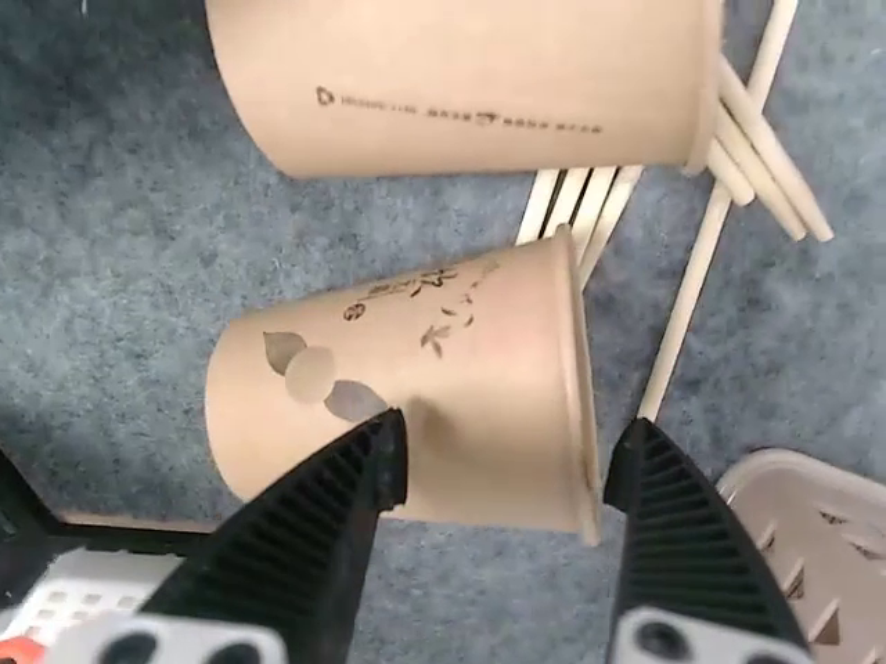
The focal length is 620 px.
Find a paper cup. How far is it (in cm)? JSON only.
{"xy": [346, 86], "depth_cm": 11.8}
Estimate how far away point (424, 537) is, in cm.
21.9
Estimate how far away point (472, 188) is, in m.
0.18
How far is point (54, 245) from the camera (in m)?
0.18
